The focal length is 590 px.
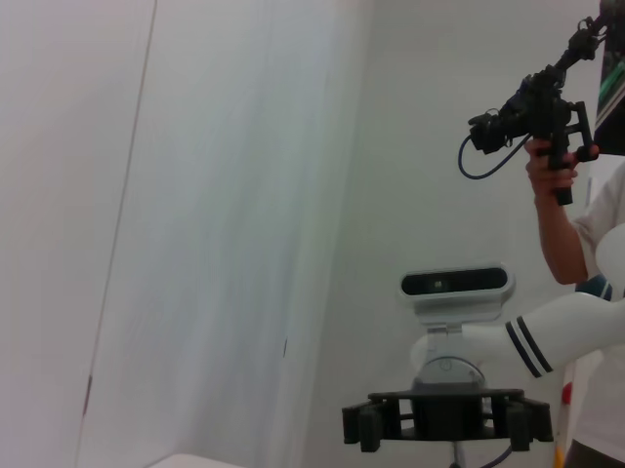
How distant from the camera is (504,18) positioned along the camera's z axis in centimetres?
161.9

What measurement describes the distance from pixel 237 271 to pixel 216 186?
18.5 cm

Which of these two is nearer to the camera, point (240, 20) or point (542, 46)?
point (240, 20)

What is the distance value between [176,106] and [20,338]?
340 millimetres

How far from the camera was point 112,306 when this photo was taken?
67.9cm

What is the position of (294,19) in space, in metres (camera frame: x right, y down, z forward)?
(-0.022, -0.401, 1.097)

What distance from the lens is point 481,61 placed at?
1.628 meters

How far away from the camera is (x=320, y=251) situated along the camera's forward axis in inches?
59.56

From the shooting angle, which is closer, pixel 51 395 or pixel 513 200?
pixel 51 395

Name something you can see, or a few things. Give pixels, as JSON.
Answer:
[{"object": "person", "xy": [571, 229]}]

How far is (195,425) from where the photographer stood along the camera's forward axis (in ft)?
3.106

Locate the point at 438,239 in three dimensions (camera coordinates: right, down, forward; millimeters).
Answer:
(358, 7, 1613)

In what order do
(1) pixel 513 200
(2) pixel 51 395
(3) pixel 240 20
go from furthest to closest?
(1) pixel 513 200 → (3) pixel 240 20 → (2) pixel 51 395

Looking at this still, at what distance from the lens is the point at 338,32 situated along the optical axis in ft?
4.519

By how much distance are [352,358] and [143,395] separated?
3.014 ft

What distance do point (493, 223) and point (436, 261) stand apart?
7.11 inches

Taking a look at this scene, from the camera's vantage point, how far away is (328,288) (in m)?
1.645

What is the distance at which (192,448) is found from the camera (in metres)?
0.947
